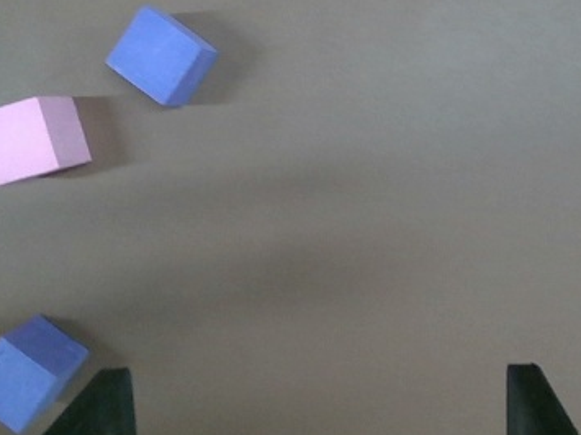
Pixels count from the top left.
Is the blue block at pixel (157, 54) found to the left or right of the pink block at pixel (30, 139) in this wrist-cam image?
right
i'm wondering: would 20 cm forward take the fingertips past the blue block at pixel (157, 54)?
No
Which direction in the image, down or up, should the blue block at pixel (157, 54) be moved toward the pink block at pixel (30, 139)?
down
